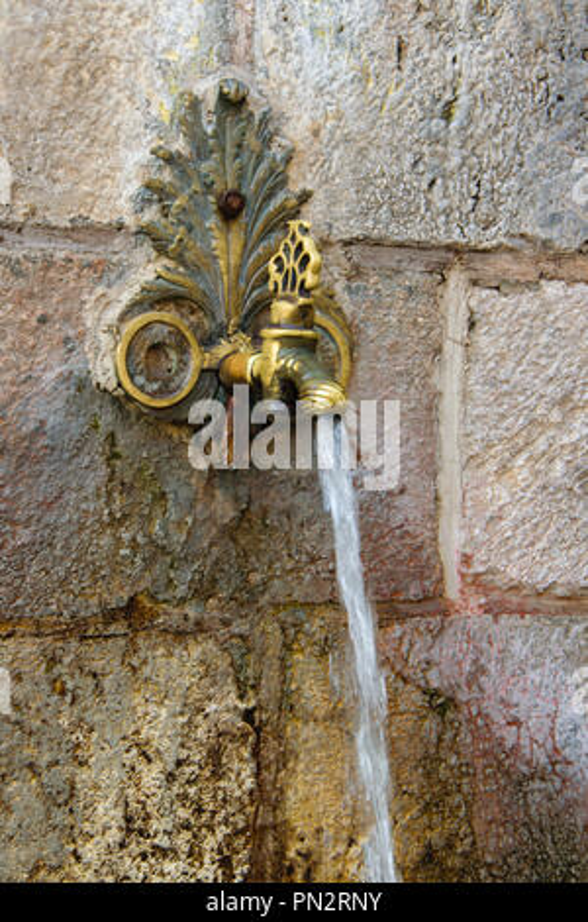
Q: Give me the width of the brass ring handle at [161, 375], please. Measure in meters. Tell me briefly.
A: Approximately 0.061 m.
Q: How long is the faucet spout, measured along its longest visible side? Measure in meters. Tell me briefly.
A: It measures roughly 0.117 m.
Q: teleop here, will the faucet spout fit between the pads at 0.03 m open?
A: No
